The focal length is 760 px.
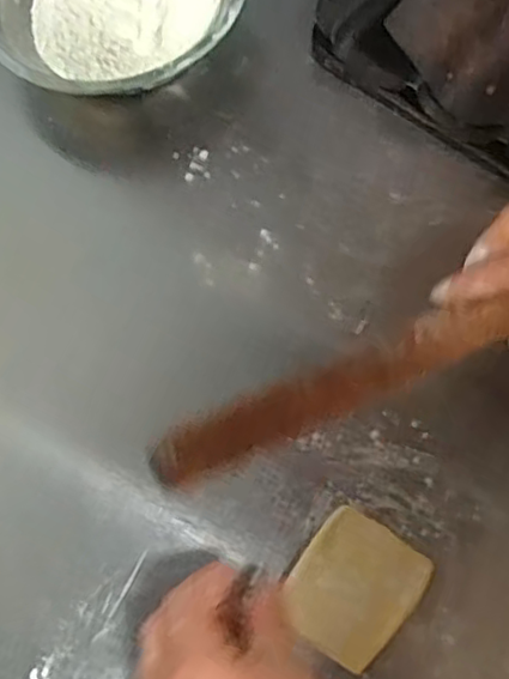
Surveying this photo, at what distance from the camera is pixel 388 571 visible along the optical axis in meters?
0.420

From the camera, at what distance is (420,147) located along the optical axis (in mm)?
508

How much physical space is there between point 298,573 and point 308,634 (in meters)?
0.032

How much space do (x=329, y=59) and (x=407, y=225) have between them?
137mm

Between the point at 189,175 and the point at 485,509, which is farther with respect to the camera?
the point at 189,175

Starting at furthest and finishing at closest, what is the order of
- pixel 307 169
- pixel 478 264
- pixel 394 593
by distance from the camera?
1. pixel 307 169
2. pixel 394 593
3. pixel 478 264

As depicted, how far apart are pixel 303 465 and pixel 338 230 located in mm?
158

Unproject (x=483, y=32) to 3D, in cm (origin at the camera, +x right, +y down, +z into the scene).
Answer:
(15.9, -21.3, 51.1)

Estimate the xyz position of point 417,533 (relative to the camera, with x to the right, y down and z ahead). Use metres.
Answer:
(0.093, 0.110, 0.431)

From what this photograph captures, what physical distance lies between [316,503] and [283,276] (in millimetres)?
145

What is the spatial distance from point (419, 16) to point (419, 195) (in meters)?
0.116

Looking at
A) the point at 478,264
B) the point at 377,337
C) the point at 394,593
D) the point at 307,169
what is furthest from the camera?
the point at 307,169

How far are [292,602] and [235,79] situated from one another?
1.187 feet

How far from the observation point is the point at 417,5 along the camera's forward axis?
18.94 inches

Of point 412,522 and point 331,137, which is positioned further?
point 331,137

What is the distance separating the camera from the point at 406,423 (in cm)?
45.2

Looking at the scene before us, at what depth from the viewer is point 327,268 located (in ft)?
1.614

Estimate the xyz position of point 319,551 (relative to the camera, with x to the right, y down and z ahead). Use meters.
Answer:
(0.036, 0.117, 0.424)

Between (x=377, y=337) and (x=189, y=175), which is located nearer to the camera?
(x=377, y=337)

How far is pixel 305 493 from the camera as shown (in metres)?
0.445

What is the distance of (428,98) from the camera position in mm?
499

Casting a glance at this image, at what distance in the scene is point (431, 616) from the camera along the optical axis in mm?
415

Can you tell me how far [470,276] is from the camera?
0.363 meters
